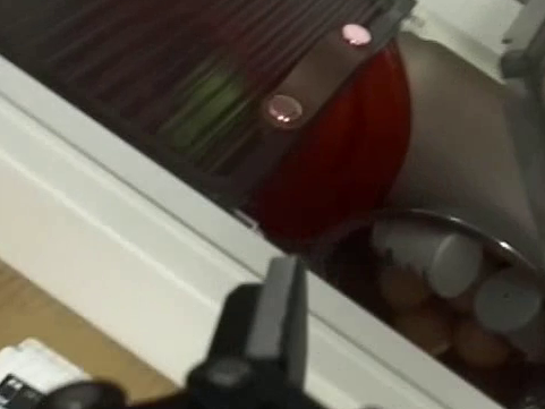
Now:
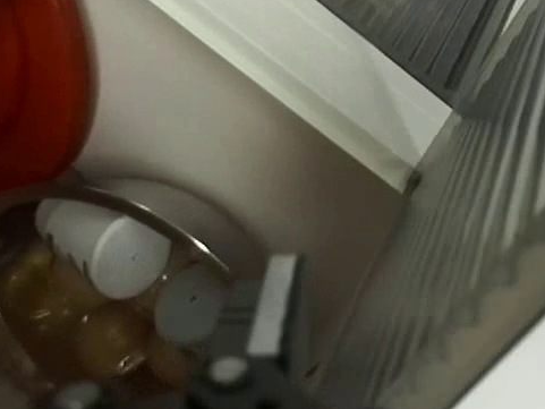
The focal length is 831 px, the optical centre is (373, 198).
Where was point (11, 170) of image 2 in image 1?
[347, 199]
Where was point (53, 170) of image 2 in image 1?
[378, 197]
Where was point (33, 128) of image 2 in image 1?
[368, 167]
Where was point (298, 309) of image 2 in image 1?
on the gripper
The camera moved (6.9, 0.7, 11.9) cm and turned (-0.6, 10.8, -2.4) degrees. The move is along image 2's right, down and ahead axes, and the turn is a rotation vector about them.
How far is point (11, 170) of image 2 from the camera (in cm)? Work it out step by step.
Same point in image 1: (347, 199)
Lens distortion: small
Corrected for the turn = (347, 199) rotated by (0.6, -10.8, 2.4) degrees = (188, 186)
Disparity in x = 188 - 11 = 177 px
Pixels from centre = 188 - 373 = -185 px
Depth = (focal length * move right - pixels from centre * move ahead) / disparity = (831 * 6.9 - (-185) * 11.9) / 177 = (5733.9 - (-2201.5)) / 177 = 7935.4 / 177 = 44.8 cm
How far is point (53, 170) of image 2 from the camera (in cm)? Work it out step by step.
Same point in image 1: (378, 197)
Lens distortion: small
Corrected for the turn = (378, 197) rotated by (0.6, -10.8, 2.4) degrees = (220, 185)
Disparity in x = 220 - 53 = 167 px
Pixels from centre = 220 - 373 = -153 px
Depth = (focal length * move right - pixels from centre * move ahead) / disparity = (831 * 6.9 - (-153) * 11.9) / 167 = (5733.9 - (-1820.7)) / 167 = 7554.6 / 167 = 45.2 cm
